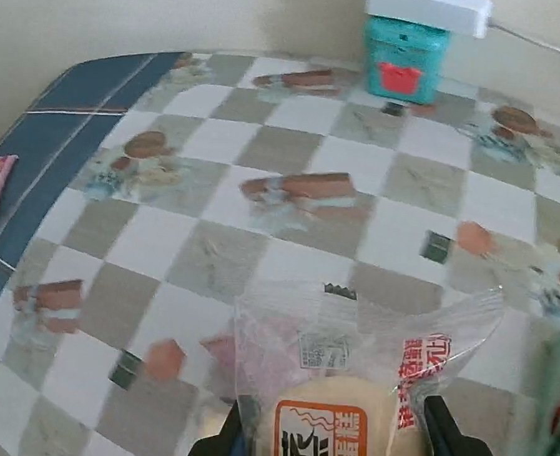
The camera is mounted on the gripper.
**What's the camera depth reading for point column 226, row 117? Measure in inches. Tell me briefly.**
Close to 15.7in.

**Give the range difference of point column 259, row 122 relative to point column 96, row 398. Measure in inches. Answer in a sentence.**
Point column 259, row 122 sits 5.8in further back.

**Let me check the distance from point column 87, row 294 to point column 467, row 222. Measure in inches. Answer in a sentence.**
It's about 12.5in.

